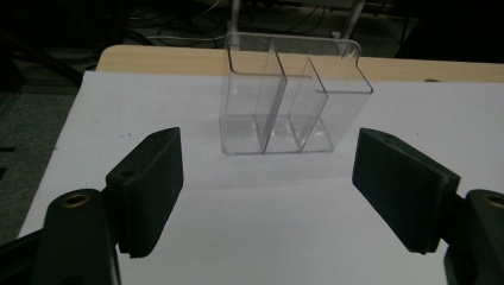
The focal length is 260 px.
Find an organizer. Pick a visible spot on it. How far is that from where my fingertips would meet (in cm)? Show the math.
Where the fingertips would meet: pixel (274, 159), depth ~ 11.4 cm
Organizer: pixel (298, 89), depth ~ 21.9 cm
Ahead = object depth - fingertip depth = 21.9 - 11.4 = 10.5 cm
Right of the fingertips ~ 3.0 cm
Down from the fingertips ~ -5.3 cm
Total distance = sqrt(ahead**2 + right**2 + down**2) = sqrt(10.5**2 + 3.0**2 + (-5.3)**2) = 12.1 cm
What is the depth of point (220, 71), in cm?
38.3
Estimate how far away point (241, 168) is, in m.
0.260
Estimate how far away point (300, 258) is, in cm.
21.2
